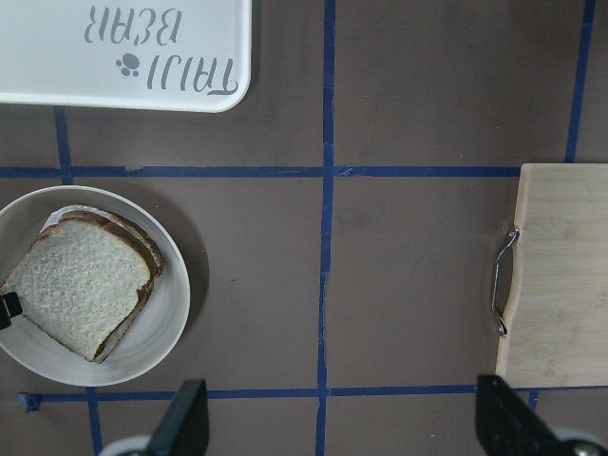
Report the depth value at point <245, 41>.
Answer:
39.0 cm
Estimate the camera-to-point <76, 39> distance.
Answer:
38.5 cm
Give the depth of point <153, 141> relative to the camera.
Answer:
41.1 cm
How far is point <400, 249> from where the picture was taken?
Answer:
44.7 cm
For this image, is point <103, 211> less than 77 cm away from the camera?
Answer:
Yes
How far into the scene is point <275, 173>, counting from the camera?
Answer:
42.3 cm
